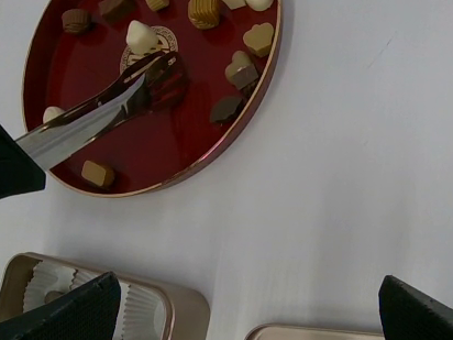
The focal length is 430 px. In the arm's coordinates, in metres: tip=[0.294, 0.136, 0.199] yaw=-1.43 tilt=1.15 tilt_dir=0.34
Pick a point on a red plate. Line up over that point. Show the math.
Red plate: at (157, 150)
Spot straight below the gripper: (355, 311)
Gap right in the picture: about -0.175 m
Gap up in the picture: about 0.152 m
Picture right, in the arm's axes = (cos(yaw), sin(yaw)) = (cos(-1.43), sin(-1.43)) = (0.140, -0.990)
Picture up, in the arm's axes = (-sin(yaw), cos(yaw)) = (0.990, 0.140)
Move = gap right * picture right + gap up * picture up = -0.175 * (0.140, -0.990) + 0.152 * (0.990, 0.140) = (0.126, 0.195) m
Target = tip + move = (0.294, 0.136) + (0.126, 0.195) = (0.420, 0.331) m
Length of the move = sqrt(0.126^2 + 0.195^2) = 0.232 m
Already lined up (within 0.02 m)? 0.232 >= 0.02, so no
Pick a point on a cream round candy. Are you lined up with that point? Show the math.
Cream round candy: at (142, 41)
Spot straight below the gripper: (355, 311)
Gap right in the picture: about -0.192 m
Gap up in the picture: about 0.266 m
Picture right, in the arm's axes = (cos(yaw), sin(yaw)) = (cos(-1.43), sin(-1.43)) = (0.140, -0.990)
Picture up, in the arm's axes = (-sin(yaw), cos(yaw)) = (0.990, 0.140)
Move = gap right * picture right + gap up * picture up = -0.192 * (0.140, -0.990) + 0.266 * (0.990, 0.140) = (0.236, 0.227) m
Target = tip + move = (0.294, 0.136) + (0.236, 0.227) = (0.530, 0.363) m
Length of the move = sqrt(0.236^2 + 0.227^2) = 0.327 m
Lined up (within 0.02 m)? 0.327 >= 0.02, so no
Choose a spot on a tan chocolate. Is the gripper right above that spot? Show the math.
Tan chocolate: at (203, 7)
Spot straight below the gripper: (355, 311)
Gap right in the picture: about -0.116 m
Gap up in the picture: about 0.273 m
Picture right, in the arm's axes = (cos(yaw), sin(yaw)) = (cos(-1.43), sin(-1.43)) = (0.140, -0.990)
Picture up, in the arm's axes = (-sin(yaw), cos(yaw)) = (0.990, 0.140)
Move = gap right * picture right + gap up * picture up = -0.116 * (0.140, -0.990) + 0.273 * (0.990, 0.140) = (0.254, 0.153) m
Target = tip + move = (0.294, 0.136) + (0.254, 0.153) = (0.548, 0.289) m
Length of the move = sqrt(0.254^2 + 0.153^2) = 0.297 m
Lined up (within 0.02 m)? 0.297 >= 0.02, so no
